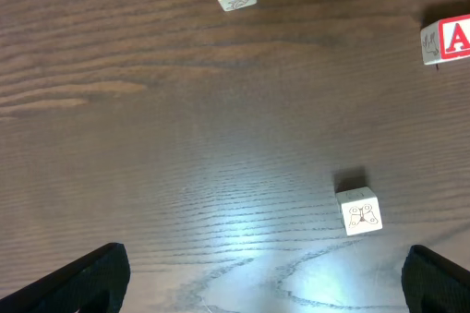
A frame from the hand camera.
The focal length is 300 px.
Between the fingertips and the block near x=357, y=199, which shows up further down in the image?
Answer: the fingertips
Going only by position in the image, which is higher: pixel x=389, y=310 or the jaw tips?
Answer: the jaw tips
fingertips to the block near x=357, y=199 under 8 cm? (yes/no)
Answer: no
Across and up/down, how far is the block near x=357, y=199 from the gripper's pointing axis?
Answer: right 7.9 cm, down 7.1 cm
